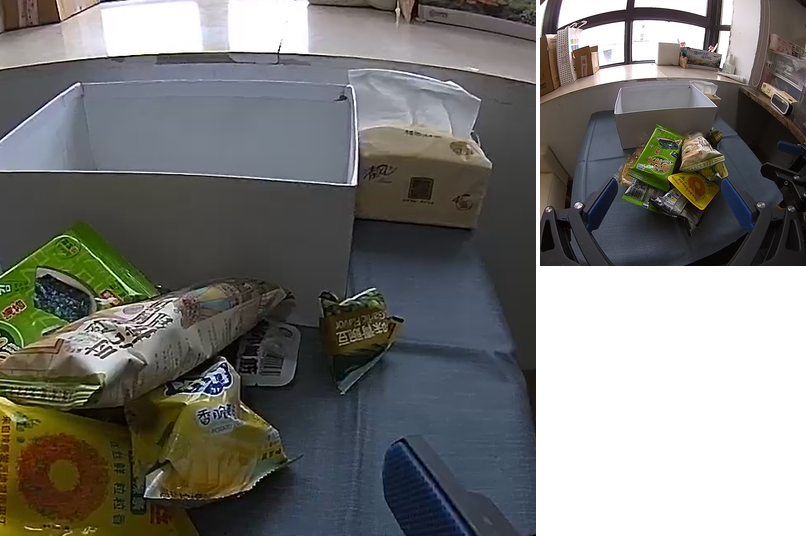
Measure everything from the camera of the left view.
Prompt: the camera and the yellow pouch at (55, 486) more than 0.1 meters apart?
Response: Yes.

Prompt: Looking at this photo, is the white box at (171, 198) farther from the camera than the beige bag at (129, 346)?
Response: Yes.

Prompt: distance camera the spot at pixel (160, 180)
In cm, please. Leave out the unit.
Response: 31.7

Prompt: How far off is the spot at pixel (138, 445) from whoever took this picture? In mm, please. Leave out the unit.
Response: 245

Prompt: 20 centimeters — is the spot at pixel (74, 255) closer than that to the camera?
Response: No.

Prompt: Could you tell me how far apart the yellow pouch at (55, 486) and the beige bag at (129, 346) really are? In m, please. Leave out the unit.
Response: 0.084

